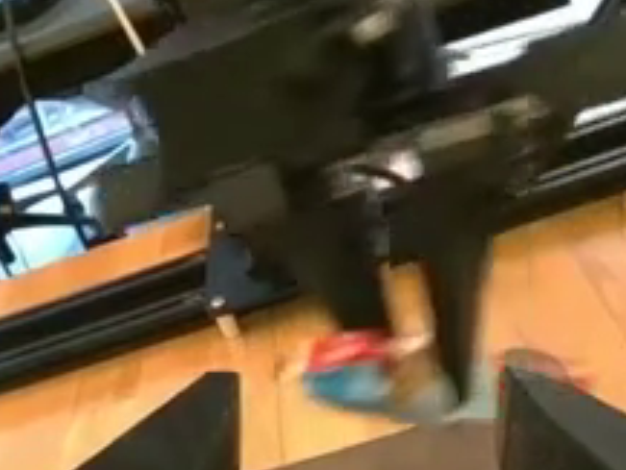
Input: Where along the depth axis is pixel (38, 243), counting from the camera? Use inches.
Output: ~103.5 inches
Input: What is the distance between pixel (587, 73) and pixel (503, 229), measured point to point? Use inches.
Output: ~14.7 inches
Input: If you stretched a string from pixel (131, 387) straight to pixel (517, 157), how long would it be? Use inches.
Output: ~16.0 inches
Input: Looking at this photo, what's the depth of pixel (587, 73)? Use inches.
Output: ~9.7 inches
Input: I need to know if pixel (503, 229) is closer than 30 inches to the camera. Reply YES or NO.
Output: YES
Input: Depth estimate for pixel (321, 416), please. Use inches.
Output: ~20.5 inches
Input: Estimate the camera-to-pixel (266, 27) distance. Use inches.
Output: ~9.3 inches
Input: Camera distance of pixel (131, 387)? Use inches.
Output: ~23.9 inches
